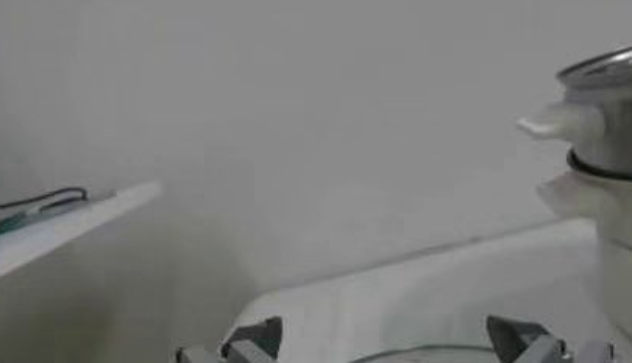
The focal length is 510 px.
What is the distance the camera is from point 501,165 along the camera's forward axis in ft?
2.27

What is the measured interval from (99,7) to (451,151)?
52.5cm

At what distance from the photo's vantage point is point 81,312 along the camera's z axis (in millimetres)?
843

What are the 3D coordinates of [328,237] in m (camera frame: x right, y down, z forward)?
(0.019, 0.083, 0.752)

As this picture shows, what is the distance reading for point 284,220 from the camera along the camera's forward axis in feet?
2.49

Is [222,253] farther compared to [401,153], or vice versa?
[222,253]

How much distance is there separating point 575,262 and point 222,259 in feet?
1.62

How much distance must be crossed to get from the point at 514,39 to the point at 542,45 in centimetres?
3.7

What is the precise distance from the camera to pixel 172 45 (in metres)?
0.73

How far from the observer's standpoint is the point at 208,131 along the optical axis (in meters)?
0.75

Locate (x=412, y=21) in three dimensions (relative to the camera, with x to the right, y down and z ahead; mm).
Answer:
(128, -210, 674)

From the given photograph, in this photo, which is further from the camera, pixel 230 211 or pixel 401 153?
pixel 230 211

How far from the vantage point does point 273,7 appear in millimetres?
700

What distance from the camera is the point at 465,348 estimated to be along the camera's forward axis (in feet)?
1.49

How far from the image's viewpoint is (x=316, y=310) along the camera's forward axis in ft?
2.11

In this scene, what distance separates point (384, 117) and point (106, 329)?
1.828 ft

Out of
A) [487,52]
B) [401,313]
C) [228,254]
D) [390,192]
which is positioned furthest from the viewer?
[228,254]

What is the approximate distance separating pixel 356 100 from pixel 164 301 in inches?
17.01

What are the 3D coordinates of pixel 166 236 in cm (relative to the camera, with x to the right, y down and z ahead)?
(-22.5, 8.3, 79.2)

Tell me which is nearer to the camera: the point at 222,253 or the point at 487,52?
the point at 487,52

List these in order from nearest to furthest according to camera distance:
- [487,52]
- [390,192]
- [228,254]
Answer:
[487,52]
[390,192]
[228,254]

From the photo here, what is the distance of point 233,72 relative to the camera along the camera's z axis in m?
0.73

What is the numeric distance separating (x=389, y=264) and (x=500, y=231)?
0.541 feet
